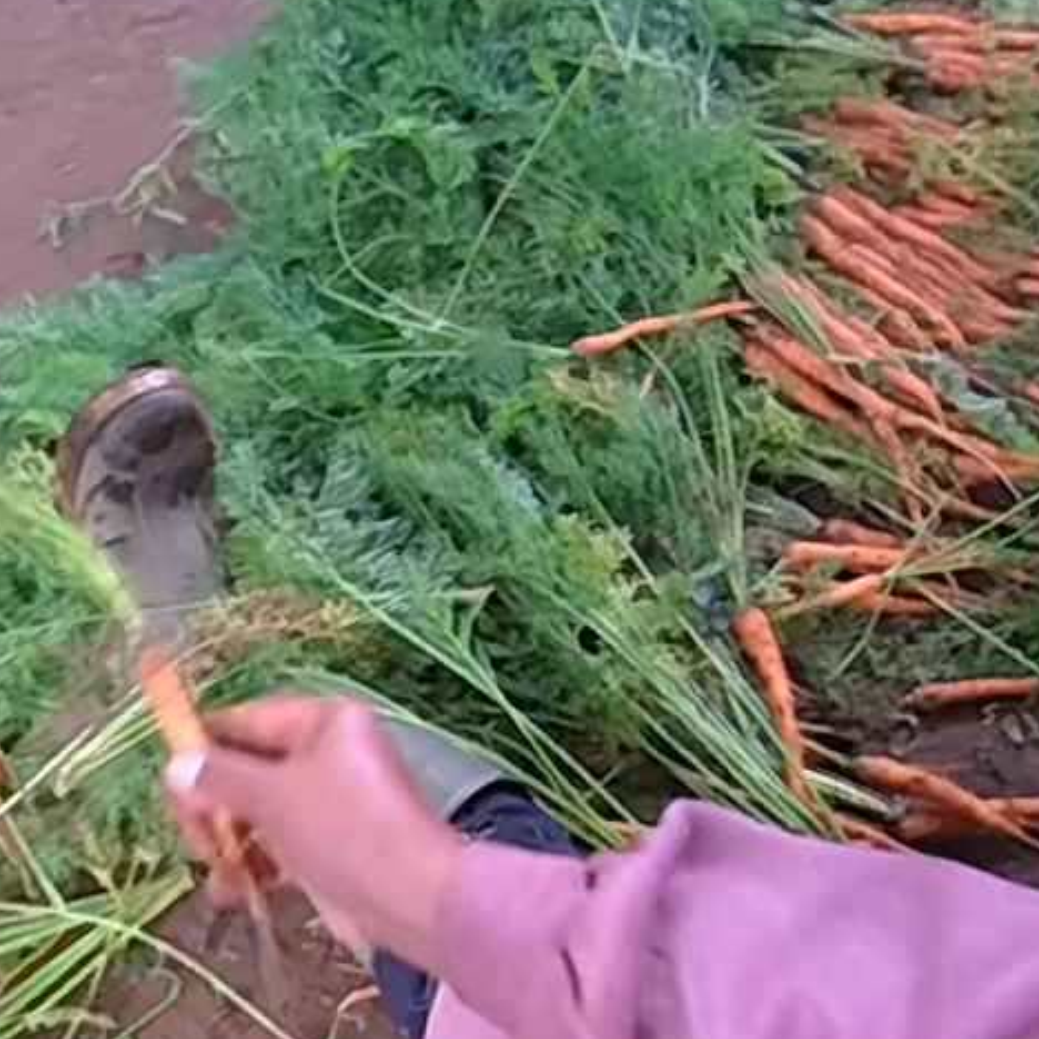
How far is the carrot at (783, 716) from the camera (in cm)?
84.7
